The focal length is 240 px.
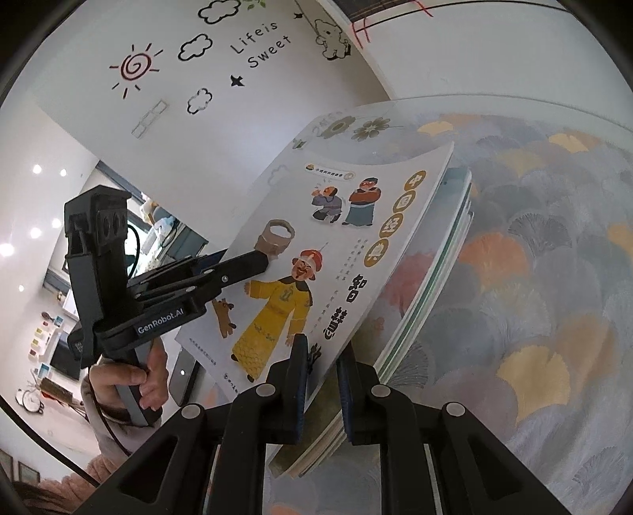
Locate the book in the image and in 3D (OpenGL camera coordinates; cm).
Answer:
(336, 253), at (1.2, 1.6, -14.9)

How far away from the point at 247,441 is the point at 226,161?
56.99 inches

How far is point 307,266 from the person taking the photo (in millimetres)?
161

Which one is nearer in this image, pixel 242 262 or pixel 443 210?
pixel 443 210

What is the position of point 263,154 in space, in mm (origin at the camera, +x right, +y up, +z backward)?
(-328, 755, -1308)

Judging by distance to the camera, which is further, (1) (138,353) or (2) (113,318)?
(1) (138,353)

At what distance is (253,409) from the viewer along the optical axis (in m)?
0.067

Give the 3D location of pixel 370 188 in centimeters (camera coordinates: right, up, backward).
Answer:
(3.7, 6.5, -16.2)

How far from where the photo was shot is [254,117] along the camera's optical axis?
1188mm

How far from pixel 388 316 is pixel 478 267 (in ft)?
0.257

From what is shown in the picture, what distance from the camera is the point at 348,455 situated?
5.09 inches

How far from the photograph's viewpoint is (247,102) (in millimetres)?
1128

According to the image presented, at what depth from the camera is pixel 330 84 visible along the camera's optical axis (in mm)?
1344

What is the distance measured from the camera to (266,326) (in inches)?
6.25

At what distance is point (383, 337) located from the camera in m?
0.119

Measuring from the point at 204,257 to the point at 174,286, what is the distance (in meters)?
0.064

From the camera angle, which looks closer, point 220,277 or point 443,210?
point 443,210

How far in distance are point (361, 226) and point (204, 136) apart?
4.500 feet
